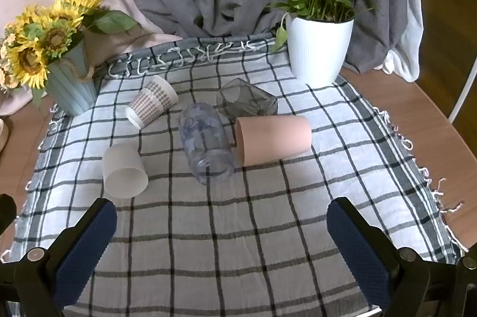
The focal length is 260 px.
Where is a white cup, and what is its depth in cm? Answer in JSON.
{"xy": [125, 179], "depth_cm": 35.6}
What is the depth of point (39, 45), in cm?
34.6
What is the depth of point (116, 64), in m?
0.618
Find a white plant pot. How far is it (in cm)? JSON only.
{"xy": [316, 45], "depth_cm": 44.5}
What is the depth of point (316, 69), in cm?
49.2
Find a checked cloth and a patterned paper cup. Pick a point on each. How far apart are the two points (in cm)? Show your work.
Checked cloth: at (237, 262), depth ≈ 29.1 cm
Patterned paper cup: at (158, 96), depth ≈ 46.9 cm
Gap in the image plane ≈ 26.5 cm
Depth gap = 46.9 − 29.1 = 17.8 cm
Straight-line distance = √(gap in the image plane² + depth gap²) = √(26.5² + 17.8²) = 31.9 cm
